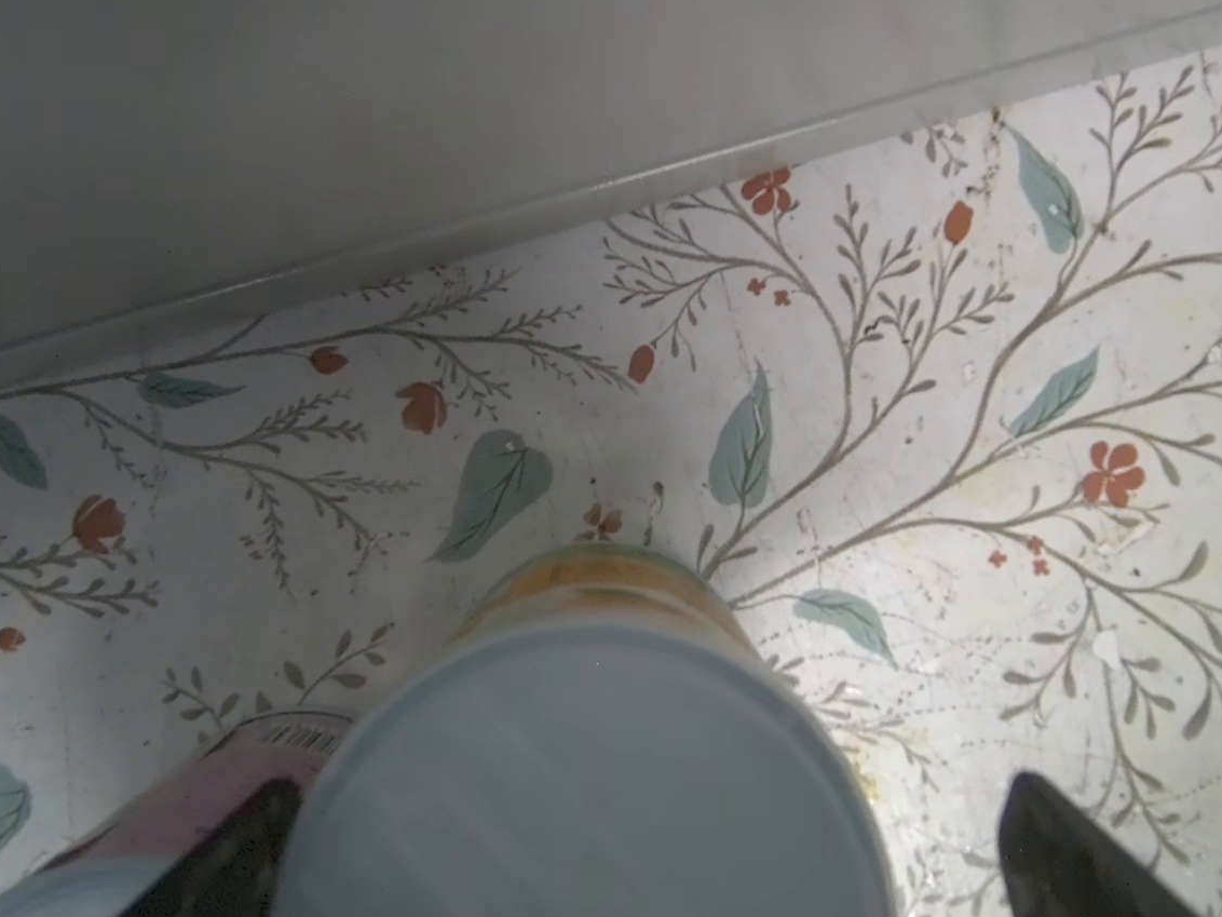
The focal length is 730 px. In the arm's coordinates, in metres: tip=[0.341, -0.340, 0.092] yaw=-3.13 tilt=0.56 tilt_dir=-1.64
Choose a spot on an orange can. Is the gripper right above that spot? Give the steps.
Orange can: pixel (600, 888)
Spot straight below the gripper: (643, 824)
Gap right in the image ≈ -0.005 m
Gap up in the image ≈ -0.002 m
Image right, in the arm's axes = (cos(yaw), sin(yaw)) = (cos(-3.13), sin(-3.13)) = (-1.000, -0.012)
Image up, in the arm's axes = (-sin(yaw), cos(yaw)) = (0.012, -1.000)
Move = gap right · image right + gap up · image up = -0.005 · (-1.000, -0.012) + (-0.002) · (0.012, -1.000) = (0.005, 0.002) m
Target = tip + move = (0.341, -0.340) + (0.005, 0.002) = (0.346, -0.338) m
Length of the move = √(0.005² + 0.002²) = 0.005 m
Lined up (within 0.02 m)? 0.005 < 0.02, so yes
